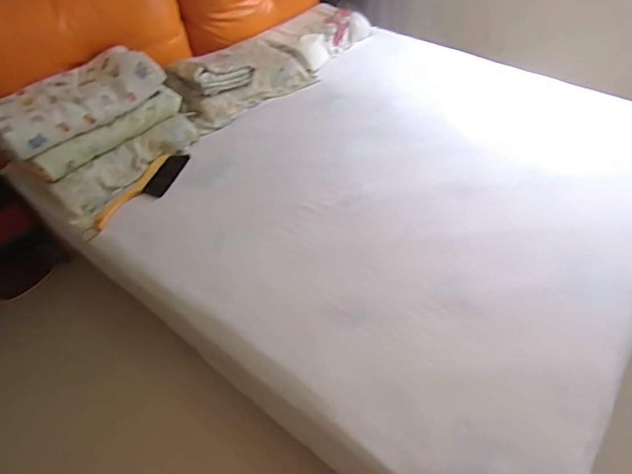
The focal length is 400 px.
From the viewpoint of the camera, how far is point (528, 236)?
3.732ft

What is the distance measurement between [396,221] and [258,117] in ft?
2.276

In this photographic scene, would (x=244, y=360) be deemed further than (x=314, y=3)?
No

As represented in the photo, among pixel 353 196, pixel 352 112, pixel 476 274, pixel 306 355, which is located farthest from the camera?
pixel 352 112

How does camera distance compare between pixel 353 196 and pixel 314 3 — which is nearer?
pixel 353 196

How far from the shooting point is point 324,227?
1226 mm

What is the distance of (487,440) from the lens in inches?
30.87

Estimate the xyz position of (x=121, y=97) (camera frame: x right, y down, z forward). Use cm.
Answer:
(-59.5, -42.9, 131.1)

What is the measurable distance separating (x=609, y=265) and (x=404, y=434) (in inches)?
28.48

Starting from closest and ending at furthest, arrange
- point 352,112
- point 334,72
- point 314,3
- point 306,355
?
1. point 306,355
2. point 352,112
3. point 334,72
4. point 314,3

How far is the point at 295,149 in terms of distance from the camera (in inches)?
55.66

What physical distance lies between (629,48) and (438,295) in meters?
2.172

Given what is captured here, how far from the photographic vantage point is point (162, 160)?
142.6 cm

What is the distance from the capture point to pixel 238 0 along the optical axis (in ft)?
5.848

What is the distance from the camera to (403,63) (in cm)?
189.3

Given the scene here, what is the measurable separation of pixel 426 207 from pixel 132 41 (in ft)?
4.034

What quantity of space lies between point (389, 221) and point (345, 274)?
0.810ft

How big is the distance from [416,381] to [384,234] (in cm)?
47.8

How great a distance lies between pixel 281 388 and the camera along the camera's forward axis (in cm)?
98.0

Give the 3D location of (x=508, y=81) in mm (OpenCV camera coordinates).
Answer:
(872, -698, 1764)

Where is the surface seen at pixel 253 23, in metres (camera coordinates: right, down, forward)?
(-0.275, -0.963, 1.886)

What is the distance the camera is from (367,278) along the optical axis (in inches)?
43.50

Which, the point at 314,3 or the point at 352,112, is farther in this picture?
the point at 314,3
